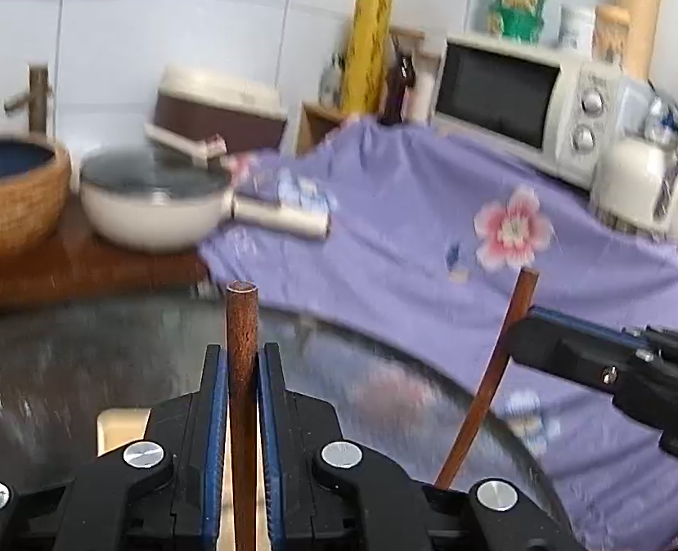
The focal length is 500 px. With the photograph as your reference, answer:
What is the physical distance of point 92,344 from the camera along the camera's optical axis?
590mm

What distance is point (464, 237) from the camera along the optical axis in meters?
0.988

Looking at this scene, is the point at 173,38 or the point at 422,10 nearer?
the point at 173,38

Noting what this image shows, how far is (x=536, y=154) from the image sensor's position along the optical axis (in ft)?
3.174

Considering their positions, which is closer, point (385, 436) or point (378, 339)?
point (385, 436)

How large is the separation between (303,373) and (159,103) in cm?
71.3

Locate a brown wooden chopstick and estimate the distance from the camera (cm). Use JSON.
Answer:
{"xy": [243, 317], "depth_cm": 12.0}

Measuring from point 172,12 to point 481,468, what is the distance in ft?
3.674

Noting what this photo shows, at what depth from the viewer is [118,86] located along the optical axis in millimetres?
1030

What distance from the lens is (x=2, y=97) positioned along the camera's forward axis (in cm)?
86.2

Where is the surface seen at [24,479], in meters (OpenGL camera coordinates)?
(-0.288, -0.206, -0.382)

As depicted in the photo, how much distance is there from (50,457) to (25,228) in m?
0.424

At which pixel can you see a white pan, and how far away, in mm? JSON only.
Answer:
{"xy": [157, 203], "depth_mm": 763}

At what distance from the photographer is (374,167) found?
3.767 ft

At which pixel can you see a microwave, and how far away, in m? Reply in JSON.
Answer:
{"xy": [517, 105], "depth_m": 0.986}

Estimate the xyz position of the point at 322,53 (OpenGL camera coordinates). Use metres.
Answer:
(-0.031, 0.633, -1.343)

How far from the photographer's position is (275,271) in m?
0.899

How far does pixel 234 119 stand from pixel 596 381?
38.25 inches

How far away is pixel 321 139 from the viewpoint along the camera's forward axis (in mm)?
1373

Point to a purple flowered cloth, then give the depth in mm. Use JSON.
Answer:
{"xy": [451, 235], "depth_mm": 1005}

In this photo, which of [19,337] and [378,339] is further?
[378,339]
